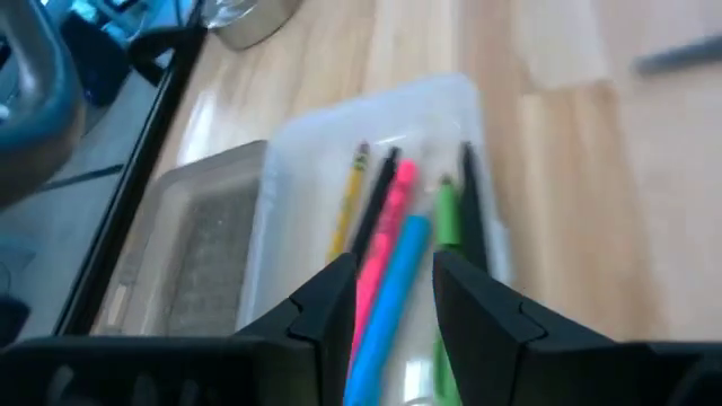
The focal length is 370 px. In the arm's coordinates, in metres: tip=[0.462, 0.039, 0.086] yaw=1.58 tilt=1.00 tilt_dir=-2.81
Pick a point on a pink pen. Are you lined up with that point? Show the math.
Pink pen: at (402, 185)
Where the gripper would land, going straight down: (465, 333)
Error right in the picture ≈ -0.020 m
Error up in the picture ≈ 0.081 m
Picture right, in the arm's axes = (cos(yaw), sin(yaw)) = (cos(1.58), sin(1.58)) = (-0.009, 1.000)
Picture up, in the arm's axes = (-sin(yaw), cos(yaw)) = (-1.000, -0.009)
Move = error right × picture right + error up × picture up = -0.020 × (-0.009, 1.000) + 0.081 × (-1.000, -0.009) = (-0.081, -0.021) m
Goal = tip + move = (0.462, 0.039) + (-0.081, -0.021) = (0.381, 0.018) m
Distance to move = √((-0.081)² + (-0.021)²) = 0.084 m
Lined up (within 0.02 m)? 0.084 ≥ 0.02, so no
